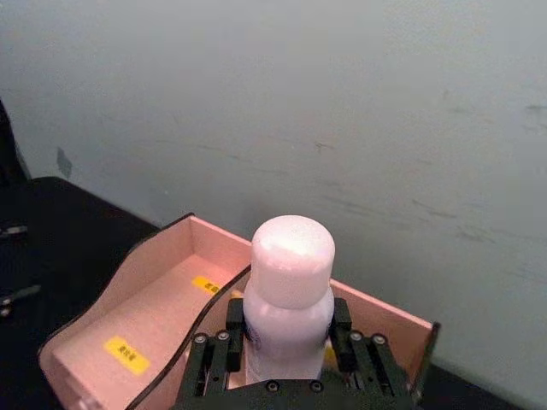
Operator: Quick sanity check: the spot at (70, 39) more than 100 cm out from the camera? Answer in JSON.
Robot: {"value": false}
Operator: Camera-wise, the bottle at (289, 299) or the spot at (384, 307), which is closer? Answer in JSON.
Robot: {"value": "bottle at (289, 299)"}
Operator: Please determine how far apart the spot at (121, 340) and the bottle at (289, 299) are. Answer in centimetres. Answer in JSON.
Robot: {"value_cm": 24.1}
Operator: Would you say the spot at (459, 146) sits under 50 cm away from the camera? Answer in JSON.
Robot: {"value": true}
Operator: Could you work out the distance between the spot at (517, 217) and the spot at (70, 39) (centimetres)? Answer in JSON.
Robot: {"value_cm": 64.8}
